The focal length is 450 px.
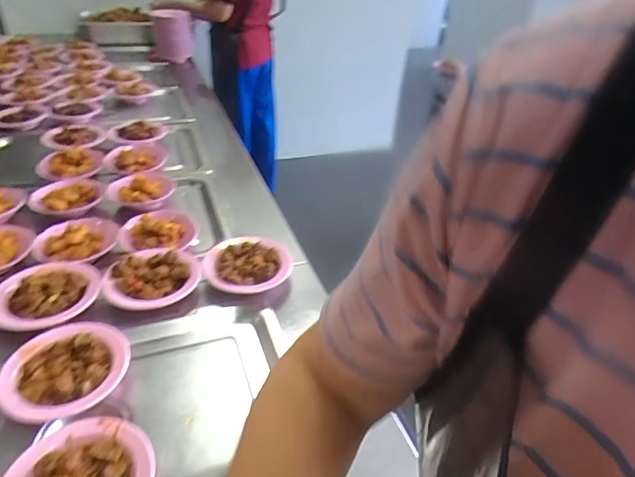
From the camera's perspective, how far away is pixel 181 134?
109.9 centimetres

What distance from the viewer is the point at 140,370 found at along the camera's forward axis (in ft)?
1.967

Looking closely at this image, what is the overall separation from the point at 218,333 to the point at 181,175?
0.451 meters

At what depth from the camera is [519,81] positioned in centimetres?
18.8

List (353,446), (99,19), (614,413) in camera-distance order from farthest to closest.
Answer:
(99,19)
(353,446)
(614,413)

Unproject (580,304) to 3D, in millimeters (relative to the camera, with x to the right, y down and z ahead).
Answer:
(106, 27, 180)

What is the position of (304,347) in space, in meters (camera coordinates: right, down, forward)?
(-0.009, 0.080, 0.328)

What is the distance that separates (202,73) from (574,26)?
1.398 m

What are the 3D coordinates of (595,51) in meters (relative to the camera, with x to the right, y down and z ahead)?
(0.107, -0.072, 0.173)

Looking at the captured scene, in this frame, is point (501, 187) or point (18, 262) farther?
point (18, 262)

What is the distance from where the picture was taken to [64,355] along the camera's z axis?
0.569 m

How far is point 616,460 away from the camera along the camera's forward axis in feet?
0.567

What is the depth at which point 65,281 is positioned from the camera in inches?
26.19

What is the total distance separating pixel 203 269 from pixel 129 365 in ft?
0.561

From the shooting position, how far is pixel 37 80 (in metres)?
1.225

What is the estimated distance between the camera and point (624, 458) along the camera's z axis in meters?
0.170

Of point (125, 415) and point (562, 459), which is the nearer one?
point (562, 459)

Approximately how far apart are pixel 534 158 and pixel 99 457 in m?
0.508

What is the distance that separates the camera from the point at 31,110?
110.2cm

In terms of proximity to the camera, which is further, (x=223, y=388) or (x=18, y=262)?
(x=18, y=262)

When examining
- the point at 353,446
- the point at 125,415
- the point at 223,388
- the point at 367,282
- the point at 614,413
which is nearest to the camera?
the point at 614,413

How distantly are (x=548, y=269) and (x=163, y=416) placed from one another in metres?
0.503

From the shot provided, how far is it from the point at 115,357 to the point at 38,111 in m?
0.812
